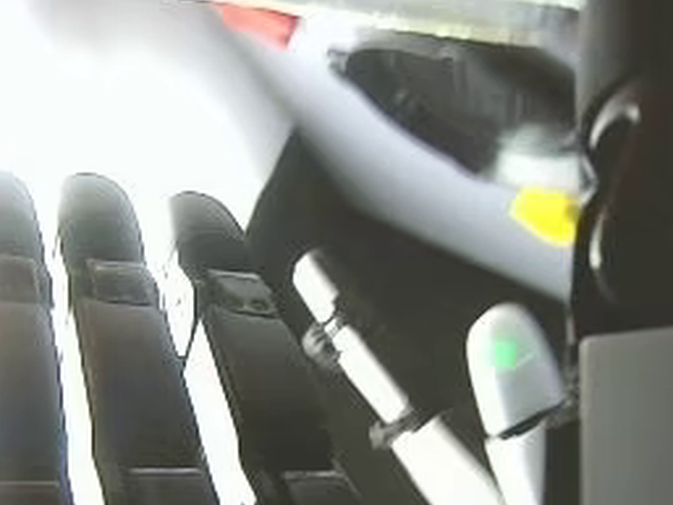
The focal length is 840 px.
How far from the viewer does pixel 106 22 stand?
0.60 m

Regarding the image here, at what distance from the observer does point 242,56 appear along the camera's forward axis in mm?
673

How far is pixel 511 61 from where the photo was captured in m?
0.43

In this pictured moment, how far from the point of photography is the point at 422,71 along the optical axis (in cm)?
49.0
